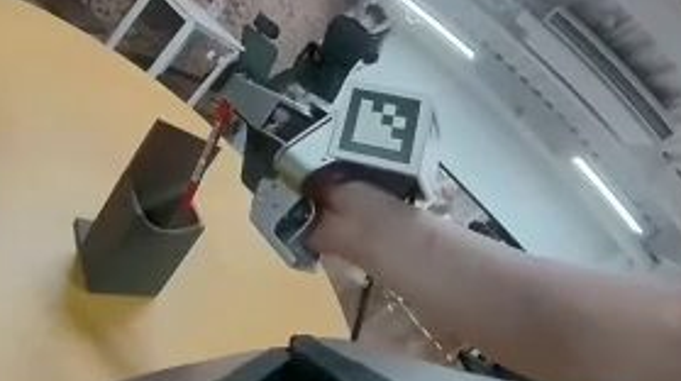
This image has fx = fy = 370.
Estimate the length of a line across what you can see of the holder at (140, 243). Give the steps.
Physical size: about 16.8 cm
Opposite edges: (89, 292), (208, 143)
Apparent size = sqrt((208 - 89)^2 + (292 - 143)^2) = 191 px
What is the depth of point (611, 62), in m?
2.034
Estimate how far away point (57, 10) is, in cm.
159.6
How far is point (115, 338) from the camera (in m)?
0.276
